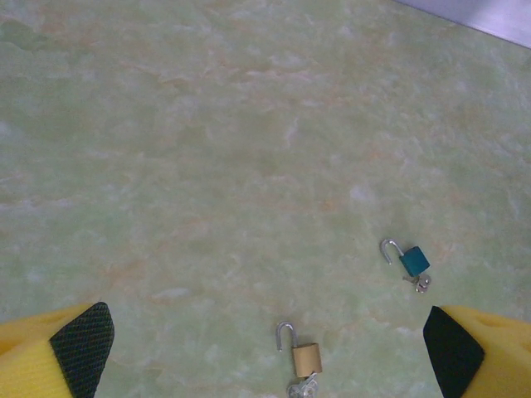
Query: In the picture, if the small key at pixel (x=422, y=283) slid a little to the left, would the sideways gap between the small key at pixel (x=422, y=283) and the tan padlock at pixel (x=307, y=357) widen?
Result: no
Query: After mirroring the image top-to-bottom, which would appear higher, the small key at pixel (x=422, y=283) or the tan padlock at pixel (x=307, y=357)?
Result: the tan padlock
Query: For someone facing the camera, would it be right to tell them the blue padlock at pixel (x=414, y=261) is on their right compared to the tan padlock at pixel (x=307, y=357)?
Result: no
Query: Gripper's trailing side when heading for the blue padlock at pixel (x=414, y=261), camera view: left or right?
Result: left
